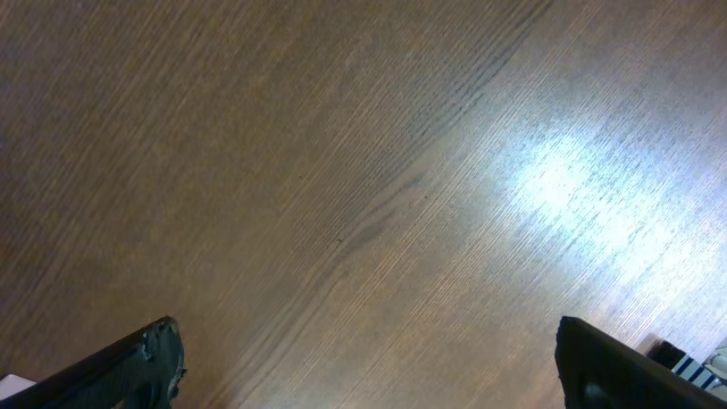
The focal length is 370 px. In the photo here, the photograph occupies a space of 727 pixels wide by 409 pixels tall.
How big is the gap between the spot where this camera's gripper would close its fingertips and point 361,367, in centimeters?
25.3

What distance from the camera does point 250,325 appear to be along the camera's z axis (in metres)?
0.30

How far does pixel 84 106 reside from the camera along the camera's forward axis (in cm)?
24.2

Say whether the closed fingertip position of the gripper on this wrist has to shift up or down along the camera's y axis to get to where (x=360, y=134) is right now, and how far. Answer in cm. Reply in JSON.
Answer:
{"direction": "up", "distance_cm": 8.6}

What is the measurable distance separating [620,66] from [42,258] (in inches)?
18.21

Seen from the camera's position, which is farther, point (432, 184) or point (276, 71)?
point (432, 184)

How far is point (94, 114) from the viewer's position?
0.24 meters

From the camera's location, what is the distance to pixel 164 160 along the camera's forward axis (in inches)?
10.12

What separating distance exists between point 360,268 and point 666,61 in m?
0.30

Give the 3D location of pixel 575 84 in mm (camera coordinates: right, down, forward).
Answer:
(172, -95, 292)

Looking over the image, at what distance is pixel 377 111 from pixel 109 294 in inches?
9.53

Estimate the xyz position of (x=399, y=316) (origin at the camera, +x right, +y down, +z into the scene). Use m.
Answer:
(0.034, 0.097, 0.316)

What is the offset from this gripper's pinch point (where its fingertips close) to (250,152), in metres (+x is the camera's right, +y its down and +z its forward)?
(-0.079, -0.071, 0.170)

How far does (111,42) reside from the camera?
236 mm

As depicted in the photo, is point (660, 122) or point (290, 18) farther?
point (660, 122)

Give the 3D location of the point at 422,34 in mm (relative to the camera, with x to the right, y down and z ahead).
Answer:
(45, -121, 265)

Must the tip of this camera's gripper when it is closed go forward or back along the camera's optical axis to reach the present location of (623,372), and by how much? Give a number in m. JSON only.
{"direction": "back", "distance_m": 0.024}

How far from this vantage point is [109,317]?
0.28 metres

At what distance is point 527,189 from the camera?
1.007 ft

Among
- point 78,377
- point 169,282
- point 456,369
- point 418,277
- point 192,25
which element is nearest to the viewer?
point 78,377

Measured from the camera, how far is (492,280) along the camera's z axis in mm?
322

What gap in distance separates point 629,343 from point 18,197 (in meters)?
0.54

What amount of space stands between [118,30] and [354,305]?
10.16 inches

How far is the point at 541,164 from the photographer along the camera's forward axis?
0.30 meters

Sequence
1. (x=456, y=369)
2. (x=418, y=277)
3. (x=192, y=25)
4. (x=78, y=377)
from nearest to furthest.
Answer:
(x=78, y=377) < (x=192, y=25) < (x=418, y=277) < (x=456, y=369)

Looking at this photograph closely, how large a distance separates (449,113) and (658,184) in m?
0.21
